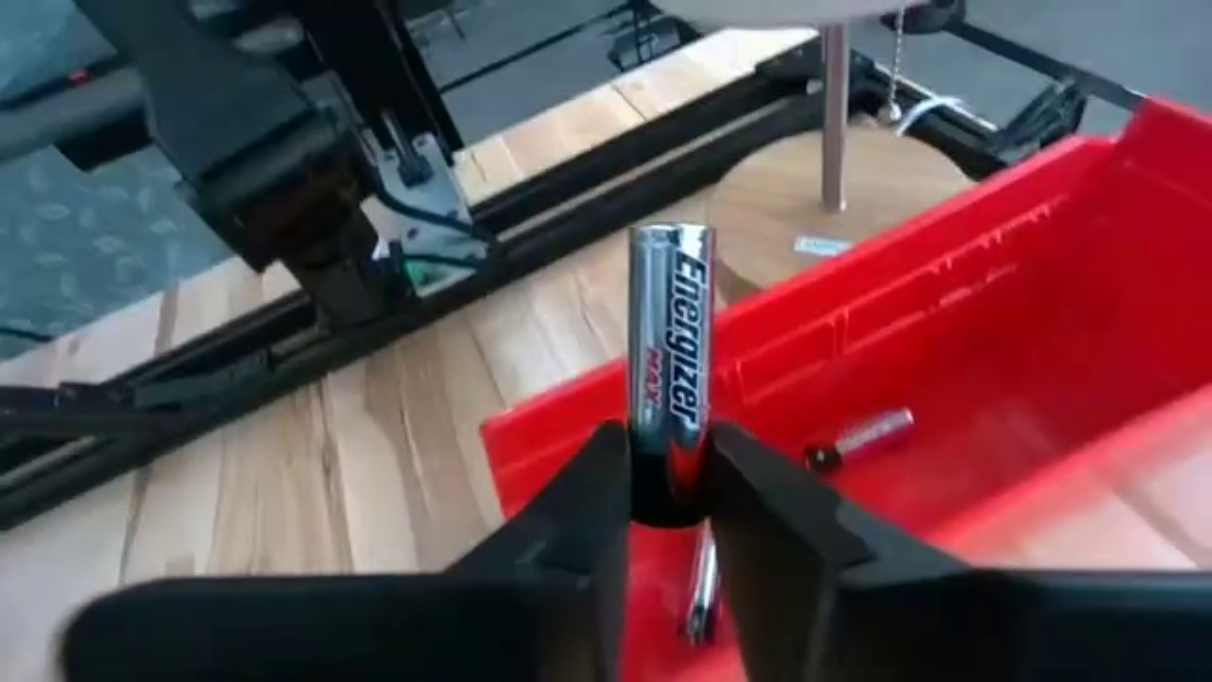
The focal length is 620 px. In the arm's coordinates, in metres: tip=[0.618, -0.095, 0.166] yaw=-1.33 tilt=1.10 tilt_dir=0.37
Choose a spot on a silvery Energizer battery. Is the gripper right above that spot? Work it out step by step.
Silvery Energizer battery: at (667, 351)
Spot straight below the gripper: (681, 450)
Error right in the picture ≈ 0.001 m
Error up in the picture ≈ 0.005 m
Picture right, in the arm's axes = (cos(yaw), sin(yaw)) = (cos(-1.33), sin(-1.33)) = (0.238, -0.971)
Picture up, in the arm's axes = (-sin(yaw), cos(yaw)) = (0.971, 0.238)
Move = error right × picture right + error up × picture up = 0.001 × (0.238, -0.971) + 0.005 × (0.971, 0.238) = (0.005, 0.000) m
New position = tip + move = (0.618, -0.095) + (0.005, 0.000) = (0.623, -0.095) m
Distance to move = √(0.005² + 0.000²) = 0.005 m
Lined up (within 0.02 m)? 0.005 < 0.02, so yes
